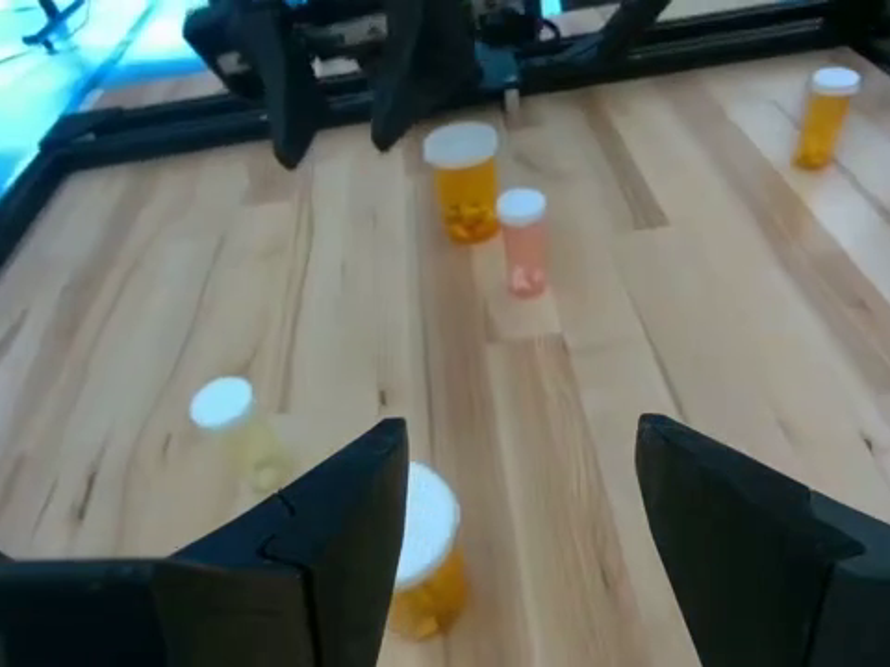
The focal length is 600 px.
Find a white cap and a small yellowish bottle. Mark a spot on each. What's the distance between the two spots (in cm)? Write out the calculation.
White cap: pixel (462, 141), depth ≈ 37.2 cm
Small yellowish bottle: pixel (223, 410), depth ≈ 24.8 cm
Gap in the image plane ≈ 18.1 cm
Depth gap = 37.2 - 24.8 = 12.4 cm
Straight-line distance = √(gap in the image plane² + depth gap²) = √(18.1² + 12.4²) = 21.9 cm
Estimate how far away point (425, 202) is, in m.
0.447
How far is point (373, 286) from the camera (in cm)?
38.8
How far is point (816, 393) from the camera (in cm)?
29.2
